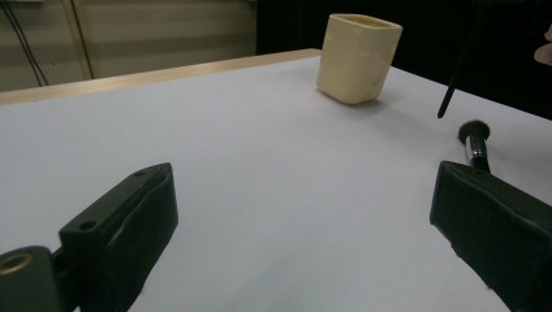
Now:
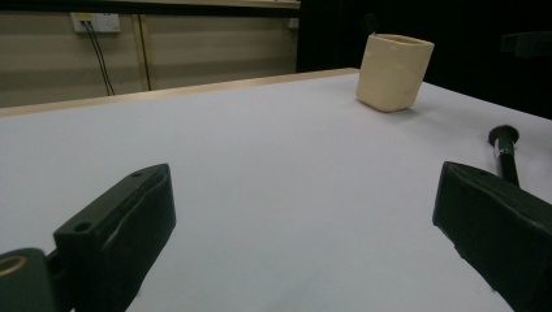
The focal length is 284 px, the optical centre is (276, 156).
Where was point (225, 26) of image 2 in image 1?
out of view
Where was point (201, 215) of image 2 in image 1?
hidden
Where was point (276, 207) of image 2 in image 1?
[212, 258]
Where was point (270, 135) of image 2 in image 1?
[212, 144]
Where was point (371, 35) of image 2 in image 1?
[333, 16]
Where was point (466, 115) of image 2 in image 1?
[434, 105]
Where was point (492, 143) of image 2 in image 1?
[463, 141]
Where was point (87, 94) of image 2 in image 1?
[10, 77]
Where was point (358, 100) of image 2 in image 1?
[320, 91]
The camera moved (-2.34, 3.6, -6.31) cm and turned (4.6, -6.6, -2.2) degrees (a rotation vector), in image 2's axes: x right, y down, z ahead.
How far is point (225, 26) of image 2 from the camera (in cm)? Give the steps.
In image 1: out of view, so can't triangulate
Depth ≈ 153.2 cm
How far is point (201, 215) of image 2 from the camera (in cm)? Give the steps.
In image 1: hidden, so can't triangulate
Depth ≈ 22.9 cm
